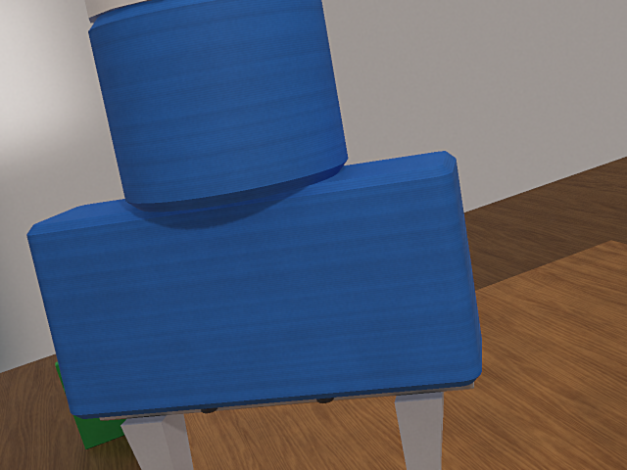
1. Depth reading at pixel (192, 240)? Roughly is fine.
Along the camera's viewing axis, pixel (192, 240) is 22 cm out.
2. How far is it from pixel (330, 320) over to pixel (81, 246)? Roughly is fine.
Measured in 3D, the distance from pixel (330, 320) to pixel (81, 246) is 7 cm.
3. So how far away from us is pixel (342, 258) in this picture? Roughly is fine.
The z-distance from the camera to pixel (342, 258) is 22 cm.
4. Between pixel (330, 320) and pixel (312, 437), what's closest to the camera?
Between pixel (312, 437) and pixel (330, 320), the nearer to the camera turns out to be pixel (330, 320).
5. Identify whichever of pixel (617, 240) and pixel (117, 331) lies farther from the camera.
Of pixel (617, 240) and pixel (117, 331), the camera is farther from pixel (617, 240).
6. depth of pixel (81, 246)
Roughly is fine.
Measured from the camera, pixel (81, 246) is 23 cm away.
